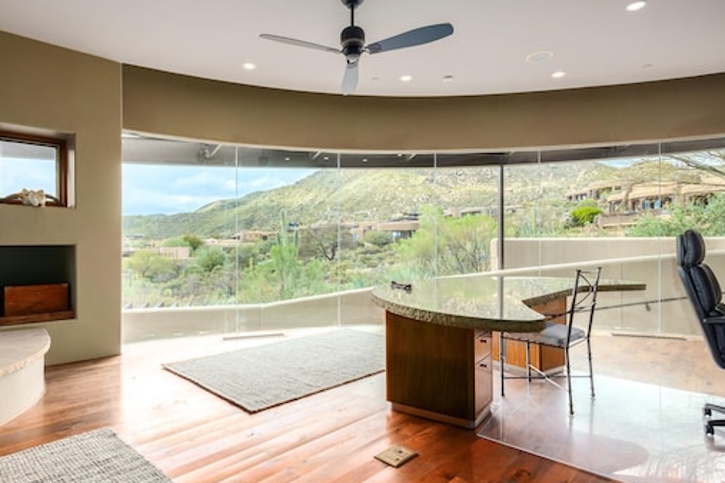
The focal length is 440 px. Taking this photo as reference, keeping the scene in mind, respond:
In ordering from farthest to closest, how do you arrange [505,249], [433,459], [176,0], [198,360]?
[505,249], [198,360], [176,0], [433,459]

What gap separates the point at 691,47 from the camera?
4372 mm

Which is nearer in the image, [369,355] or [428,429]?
[428,429]

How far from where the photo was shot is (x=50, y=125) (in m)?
3.86

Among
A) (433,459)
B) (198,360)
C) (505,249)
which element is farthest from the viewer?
(505,249)

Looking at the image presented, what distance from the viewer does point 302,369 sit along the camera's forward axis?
13.2ft

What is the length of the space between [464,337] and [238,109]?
152 inches

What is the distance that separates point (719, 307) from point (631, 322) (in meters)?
3.14

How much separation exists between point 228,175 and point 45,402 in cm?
311

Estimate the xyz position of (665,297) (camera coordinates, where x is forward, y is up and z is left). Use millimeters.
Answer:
(5679, -686, -3644)

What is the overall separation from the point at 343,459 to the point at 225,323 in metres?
3.37

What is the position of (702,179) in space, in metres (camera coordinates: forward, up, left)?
(5.52, 0.72, -3.95)

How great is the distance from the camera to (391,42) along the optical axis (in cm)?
302

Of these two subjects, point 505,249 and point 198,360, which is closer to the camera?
point 198,360

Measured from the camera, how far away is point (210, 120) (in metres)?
5.03

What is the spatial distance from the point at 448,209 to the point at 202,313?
358 cm

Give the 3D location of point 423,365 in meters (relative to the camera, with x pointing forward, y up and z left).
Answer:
(2.99, -0.83, -0.40)

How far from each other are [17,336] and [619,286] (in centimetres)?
473

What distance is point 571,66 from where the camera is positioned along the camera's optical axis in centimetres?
474

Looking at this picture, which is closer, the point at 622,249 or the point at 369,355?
the point at 369,355

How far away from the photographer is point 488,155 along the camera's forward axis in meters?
6.26

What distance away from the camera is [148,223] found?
489 centimetres

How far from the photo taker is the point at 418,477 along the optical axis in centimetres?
227
